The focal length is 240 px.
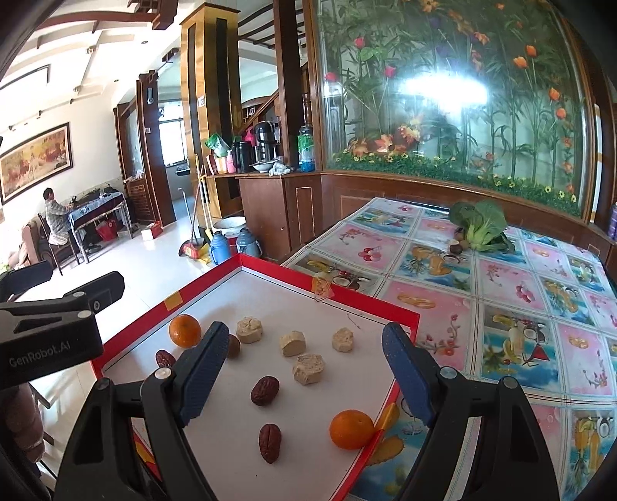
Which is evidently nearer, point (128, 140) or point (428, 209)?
point (428, 209)

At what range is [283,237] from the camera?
1572 mm

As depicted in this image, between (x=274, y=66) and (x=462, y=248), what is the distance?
472.6cm

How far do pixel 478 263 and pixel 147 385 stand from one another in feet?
1.48

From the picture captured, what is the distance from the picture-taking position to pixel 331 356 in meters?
0.21

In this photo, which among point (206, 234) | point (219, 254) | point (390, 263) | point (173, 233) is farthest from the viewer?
point (173, 233)

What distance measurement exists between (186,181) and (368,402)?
423.5 cm

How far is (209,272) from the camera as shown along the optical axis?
0.28 metres

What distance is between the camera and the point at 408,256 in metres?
0.37

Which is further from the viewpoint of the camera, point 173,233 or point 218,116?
point 173,233

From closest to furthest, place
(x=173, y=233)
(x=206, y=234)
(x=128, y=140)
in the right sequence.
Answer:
(x=206, y=234), (x=173, y=233), (x=128, y=140)

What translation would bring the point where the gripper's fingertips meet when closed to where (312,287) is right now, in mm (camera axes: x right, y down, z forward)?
(6, -5, 149)

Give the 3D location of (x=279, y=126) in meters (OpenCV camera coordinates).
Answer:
(-0.177, -0.907, 1.417)

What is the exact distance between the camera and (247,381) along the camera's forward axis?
18.3cm

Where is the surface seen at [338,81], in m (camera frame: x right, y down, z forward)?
(0.192, -1.068, 1.110)

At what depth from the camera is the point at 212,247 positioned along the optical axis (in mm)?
1550

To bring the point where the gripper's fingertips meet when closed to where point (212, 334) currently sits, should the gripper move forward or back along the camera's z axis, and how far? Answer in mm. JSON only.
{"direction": "back", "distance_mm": 33}

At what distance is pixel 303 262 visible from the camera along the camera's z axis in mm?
360

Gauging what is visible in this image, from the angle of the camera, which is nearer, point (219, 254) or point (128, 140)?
point (219, 254)

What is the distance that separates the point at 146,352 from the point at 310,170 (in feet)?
4.48

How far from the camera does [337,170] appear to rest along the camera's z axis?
4.406ft

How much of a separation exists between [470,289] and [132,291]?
2.13 m

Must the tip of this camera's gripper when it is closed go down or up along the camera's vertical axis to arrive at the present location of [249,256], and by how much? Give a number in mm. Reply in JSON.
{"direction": "up", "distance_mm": 42}

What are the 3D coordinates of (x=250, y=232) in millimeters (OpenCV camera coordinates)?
(-379, -190, 1577)

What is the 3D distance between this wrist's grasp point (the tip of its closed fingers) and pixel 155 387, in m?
0.09

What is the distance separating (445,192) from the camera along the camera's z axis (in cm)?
102.7

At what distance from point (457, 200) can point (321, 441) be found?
1234 millimetres
